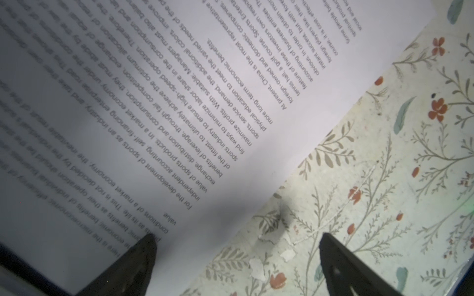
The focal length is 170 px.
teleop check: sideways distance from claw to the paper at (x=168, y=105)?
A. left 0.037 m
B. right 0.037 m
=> A.
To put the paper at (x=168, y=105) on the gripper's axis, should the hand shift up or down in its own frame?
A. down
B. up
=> B.
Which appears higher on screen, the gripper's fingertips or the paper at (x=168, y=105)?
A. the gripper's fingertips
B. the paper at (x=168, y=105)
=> B.
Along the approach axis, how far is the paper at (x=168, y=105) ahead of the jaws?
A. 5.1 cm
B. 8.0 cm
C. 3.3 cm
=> C.
